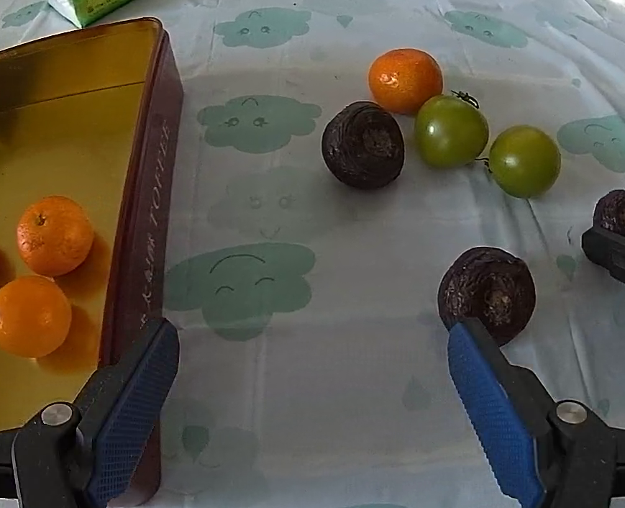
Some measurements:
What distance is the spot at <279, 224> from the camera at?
20.3 centimetres
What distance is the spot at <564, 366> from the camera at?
16.6 centimetres
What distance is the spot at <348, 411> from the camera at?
16.3 centimetres
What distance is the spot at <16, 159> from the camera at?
22.6 centimetres
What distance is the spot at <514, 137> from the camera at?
18.7 centimetres
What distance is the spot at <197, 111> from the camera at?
23.9 centimetres
